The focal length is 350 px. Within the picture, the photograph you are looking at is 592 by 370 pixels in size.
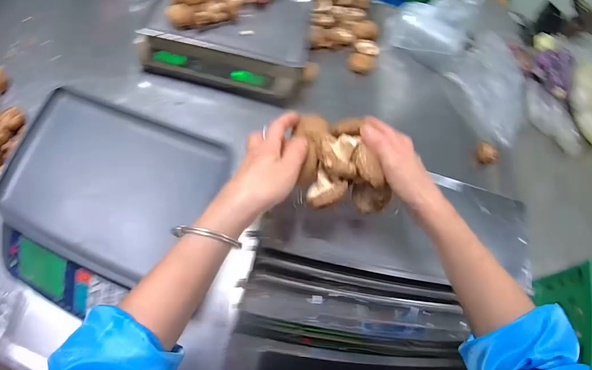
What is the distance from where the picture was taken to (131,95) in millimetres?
683

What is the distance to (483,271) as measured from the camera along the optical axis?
32.1 centimetres

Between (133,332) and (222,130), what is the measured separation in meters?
0.47

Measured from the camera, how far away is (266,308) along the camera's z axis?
0.41m

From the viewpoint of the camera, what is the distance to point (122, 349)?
0.22m

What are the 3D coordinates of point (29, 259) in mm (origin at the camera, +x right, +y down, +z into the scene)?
(-406, 130, 422)

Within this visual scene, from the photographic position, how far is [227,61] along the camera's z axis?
65.6 centimetres

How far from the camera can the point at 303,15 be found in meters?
0.73

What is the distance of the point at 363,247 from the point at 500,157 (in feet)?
2.23

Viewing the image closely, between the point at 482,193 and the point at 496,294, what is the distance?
30.2cm

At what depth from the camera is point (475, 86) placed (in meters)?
0.93

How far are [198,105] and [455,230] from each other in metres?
0.56

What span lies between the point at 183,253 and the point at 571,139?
1.44 meters

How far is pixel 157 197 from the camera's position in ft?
1.52

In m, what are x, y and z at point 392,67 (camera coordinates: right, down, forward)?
(0.297, -0.348, 0.992)

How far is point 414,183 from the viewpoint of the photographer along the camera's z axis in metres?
0.35

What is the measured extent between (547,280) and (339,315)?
59.7 centimetres

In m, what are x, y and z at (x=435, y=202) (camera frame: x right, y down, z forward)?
(0.144, 0.021, 0.344)
